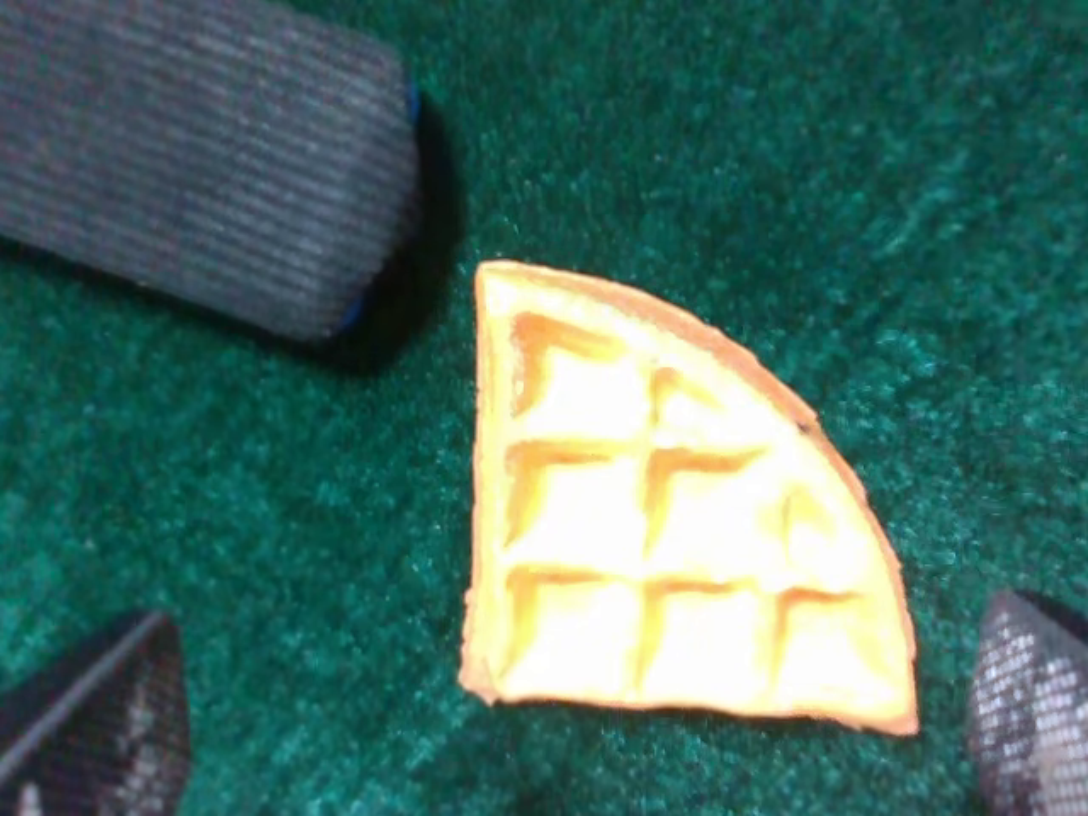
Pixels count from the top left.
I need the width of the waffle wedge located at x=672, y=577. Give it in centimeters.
7.2 cm.
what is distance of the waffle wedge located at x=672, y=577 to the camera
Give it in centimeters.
18.0 cm.
